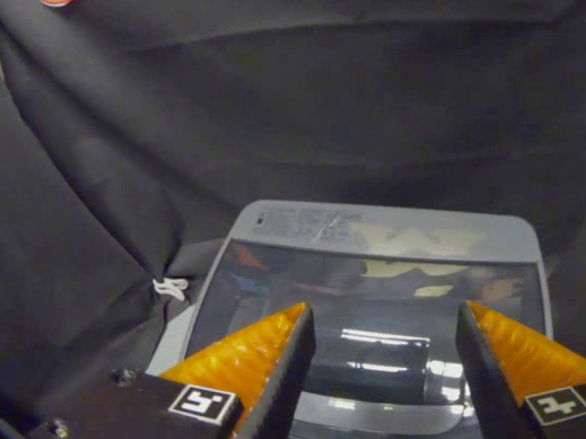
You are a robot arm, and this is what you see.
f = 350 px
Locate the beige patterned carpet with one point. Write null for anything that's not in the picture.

null

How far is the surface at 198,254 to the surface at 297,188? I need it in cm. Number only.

52.6

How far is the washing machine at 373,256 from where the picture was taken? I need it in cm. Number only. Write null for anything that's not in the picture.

34.6

